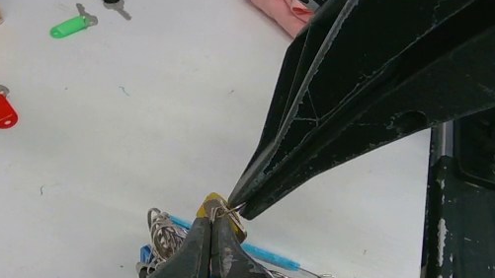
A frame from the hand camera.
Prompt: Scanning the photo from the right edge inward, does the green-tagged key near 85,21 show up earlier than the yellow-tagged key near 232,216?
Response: No

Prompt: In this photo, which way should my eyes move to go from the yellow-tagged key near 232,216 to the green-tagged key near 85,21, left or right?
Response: Left

